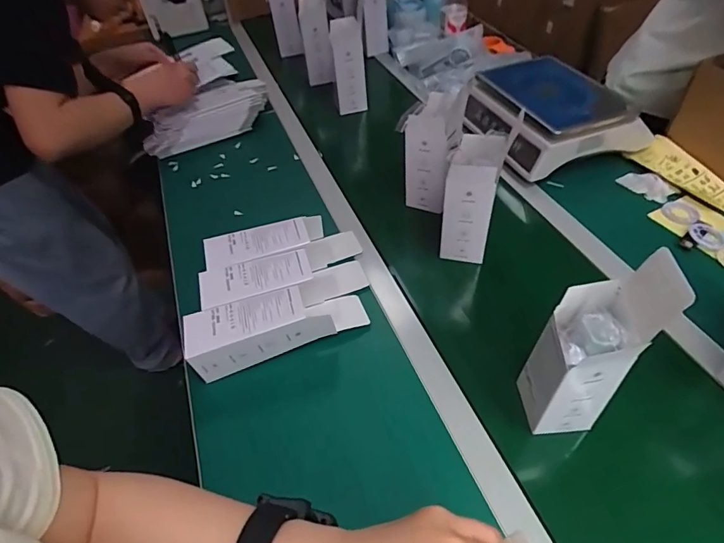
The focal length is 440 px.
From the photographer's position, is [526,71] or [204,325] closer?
[204,325]

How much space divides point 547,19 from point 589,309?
161.8 cm

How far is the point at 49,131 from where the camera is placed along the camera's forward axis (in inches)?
33.73

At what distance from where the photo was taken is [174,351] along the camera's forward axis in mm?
1444

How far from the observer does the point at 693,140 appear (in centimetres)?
84.7

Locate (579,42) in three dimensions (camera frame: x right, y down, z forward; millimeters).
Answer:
(786, -829, 1605)

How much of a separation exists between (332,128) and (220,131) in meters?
0.311

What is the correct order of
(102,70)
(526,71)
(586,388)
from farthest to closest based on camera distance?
(102,70)
(526,71)
(586,388)

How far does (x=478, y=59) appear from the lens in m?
1.032

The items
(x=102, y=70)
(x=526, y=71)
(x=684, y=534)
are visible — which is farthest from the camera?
(x=102, y=70)

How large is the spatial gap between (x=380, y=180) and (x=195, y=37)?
0.868m

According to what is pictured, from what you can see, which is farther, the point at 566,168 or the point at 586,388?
the point at 566,168

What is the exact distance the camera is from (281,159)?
959 mm

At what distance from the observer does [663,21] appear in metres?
0.891

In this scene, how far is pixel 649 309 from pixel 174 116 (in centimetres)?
100.8

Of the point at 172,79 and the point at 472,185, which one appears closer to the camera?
the point at 472,185

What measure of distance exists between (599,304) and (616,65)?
83.3 cm

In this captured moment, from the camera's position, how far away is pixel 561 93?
86.5 centimetres

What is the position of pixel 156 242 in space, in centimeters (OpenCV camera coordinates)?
(-68.4, -9.8, 148.0)

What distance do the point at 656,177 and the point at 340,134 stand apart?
0.746 m

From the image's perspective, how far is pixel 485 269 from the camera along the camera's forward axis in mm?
1032

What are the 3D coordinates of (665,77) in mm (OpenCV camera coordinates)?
(642, -410, 939)

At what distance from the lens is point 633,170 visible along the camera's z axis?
878 millimetres
